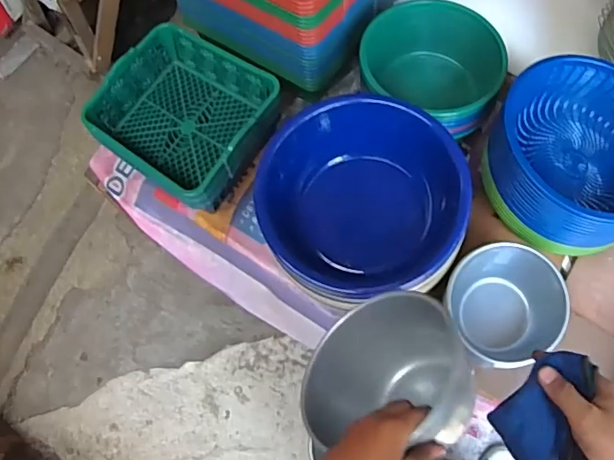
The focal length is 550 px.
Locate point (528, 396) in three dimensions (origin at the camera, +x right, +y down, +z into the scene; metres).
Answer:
(0.187, 0.150, 0.435)

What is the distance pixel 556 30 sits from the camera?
1195 millimetres

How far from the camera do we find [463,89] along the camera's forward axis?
1025 millimetres

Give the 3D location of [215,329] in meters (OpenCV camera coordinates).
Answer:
(-0.248, 0.262, 1.424)

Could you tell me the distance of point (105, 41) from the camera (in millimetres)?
1496

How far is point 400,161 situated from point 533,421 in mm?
487

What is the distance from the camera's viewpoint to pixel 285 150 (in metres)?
0.800

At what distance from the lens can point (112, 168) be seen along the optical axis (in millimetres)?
1119

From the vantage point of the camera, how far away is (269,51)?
979 millimetres

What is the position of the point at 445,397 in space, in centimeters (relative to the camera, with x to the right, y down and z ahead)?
(12.3, 15.9, 48.4)

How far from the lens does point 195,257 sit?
3.597 feet

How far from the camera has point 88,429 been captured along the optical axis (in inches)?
52.39

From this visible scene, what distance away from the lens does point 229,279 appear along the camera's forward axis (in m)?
1.084
